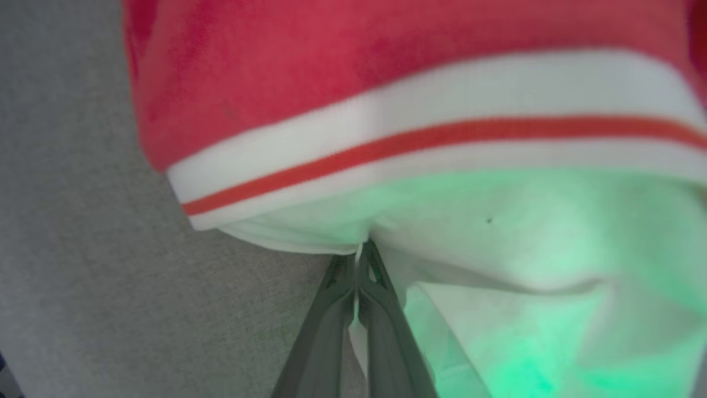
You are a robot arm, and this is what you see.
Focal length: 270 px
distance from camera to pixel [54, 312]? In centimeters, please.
8.7
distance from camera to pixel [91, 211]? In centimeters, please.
8.6
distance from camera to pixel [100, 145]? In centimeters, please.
8.4
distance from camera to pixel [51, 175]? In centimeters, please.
8.4
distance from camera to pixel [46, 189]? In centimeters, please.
8.4
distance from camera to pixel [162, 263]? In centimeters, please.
8.9
